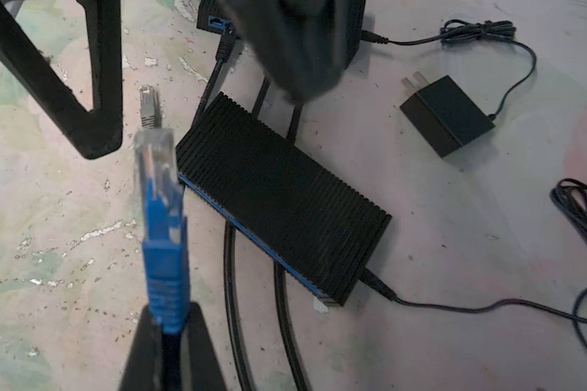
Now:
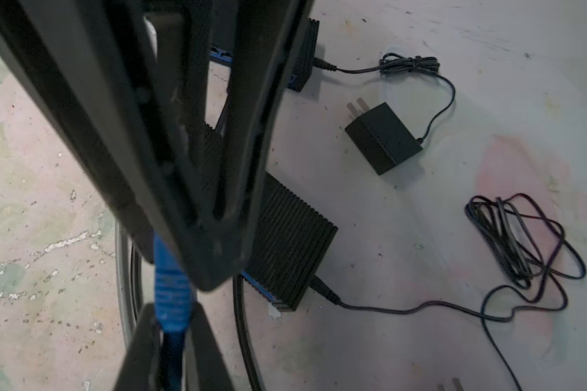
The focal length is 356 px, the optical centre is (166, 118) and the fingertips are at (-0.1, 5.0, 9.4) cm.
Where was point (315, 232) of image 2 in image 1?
[364, 220]
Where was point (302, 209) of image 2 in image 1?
[350, 196]
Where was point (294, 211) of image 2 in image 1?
[340, 198]
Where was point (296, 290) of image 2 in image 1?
[344, 283]
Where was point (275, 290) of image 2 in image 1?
[320, 283]
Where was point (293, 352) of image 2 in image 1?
[342, 351]
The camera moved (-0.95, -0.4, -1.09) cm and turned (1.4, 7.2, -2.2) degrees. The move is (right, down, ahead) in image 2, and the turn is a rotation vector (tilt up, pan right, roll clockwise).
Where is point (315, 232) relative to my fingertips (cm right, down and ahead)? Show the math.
In image 1: (364, 220)
Lens distortion: small
Corrected for the turn = (364, 220) rotated by (-1.4, -7.2, 2.2) degrees = (306, 230)
Shift in x = 306 - 315 = -9 px, too small to triangulate
Depth: about 25.8 cm
Right of the camera: about 10.7 cm
Down from the camera: about 7.7 cm
Offset = (right, down, depth) - fingertips = (10.7, 7.7, 25.8) - (-0.1, 5.0, 9.4) = (10.8, 2.7, 16.4) cm
Is that point where the fingertips would close? no
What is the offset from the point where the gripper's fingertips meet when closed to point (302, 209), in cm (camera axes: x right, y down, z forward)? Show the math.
In image 1: (350, 196)
Lens distortion: small
Corrected for the turn = (350, 196) rotated by (-1.4, -7.2, 2.2) degrees = (294, 207)
Shift in x = 294 - 302 = -8 px, too small to triangulate
Depth: about 26.4 cm
Right of the camera: about 10.1 cm
Down from the camera: about 6.3 cm
Offset = (right, down, depth) - fingertips = (10.1, 6.3, 26.4) - (-0.1, 5.0, 9.4) = (10.2, 1.3, 17.0) cm
Is that point where the fingertips would close? no
